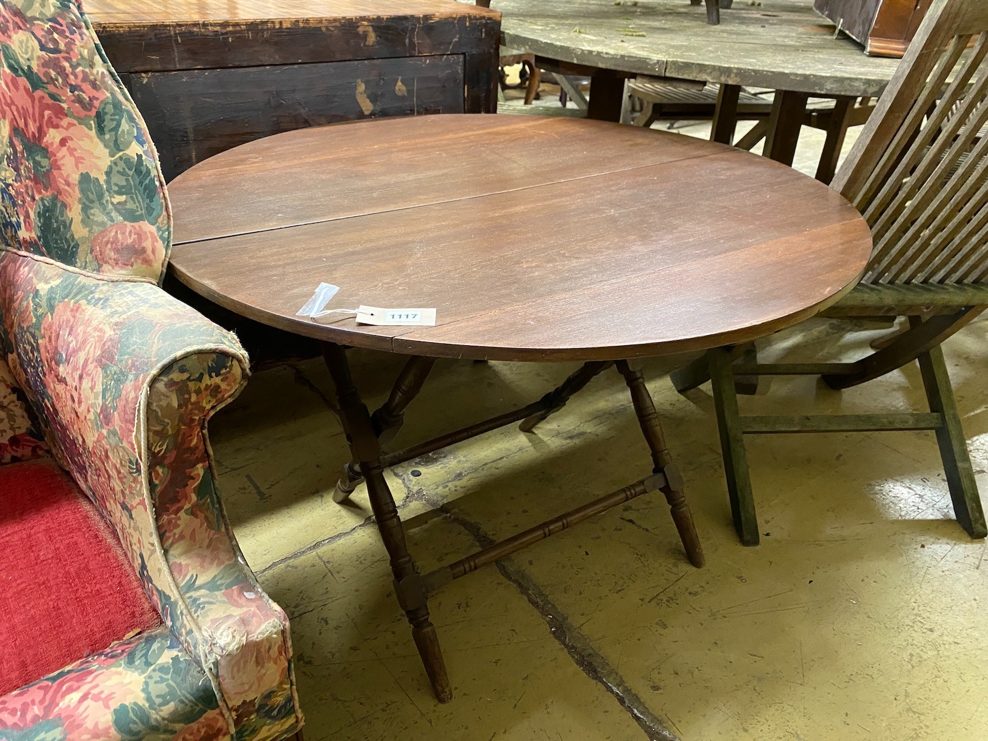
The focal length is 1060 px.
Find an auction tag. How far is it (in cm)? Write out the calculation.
Location: (396, 317)
Opposite edges: (357, 315), (435, 318)
Span in the image = √((435 - 357)² + (318 - 315)²) = 78 px
Physical span ≈ 9.8 cm
Depth = focal length × physical span / span in the image = 1060 × 9.8 / 78 = 133.2 cm
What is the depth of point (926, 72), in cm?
163.4
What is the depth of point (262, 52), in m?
1.951
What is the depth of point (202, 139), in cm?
197.0
